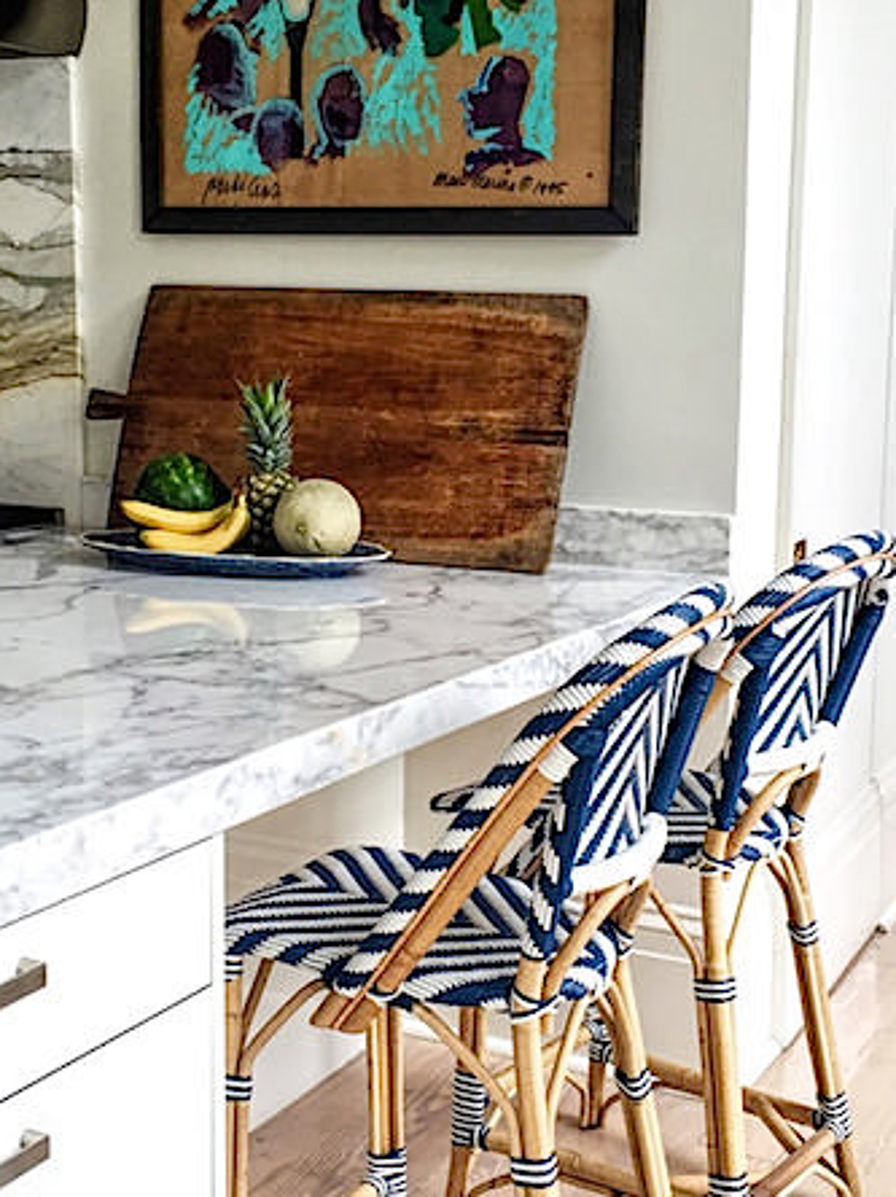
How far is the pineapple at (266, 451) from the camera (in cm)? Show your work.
Edge pixels: (263, 380), (272, 543)
Real span ≈ 26.9 cm
Apparent span = √((272 - 263)² + (543 - 380)²) = 163 px
Focal length ≈ 1800 px
Depth = focal length × real span / apparent span = 1800 × 26.9 / 163 = 297.1 cm
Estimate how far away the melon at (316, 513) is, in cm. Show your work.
Edge pixels: (272, 519), (361, 519)
Real span ≈ 14.0 cm
Apparent span = 361 - 272 = 89 px
Depth = focal length × real span / apparent span = 1800 × 14.0 / 89 = 283.1 cm
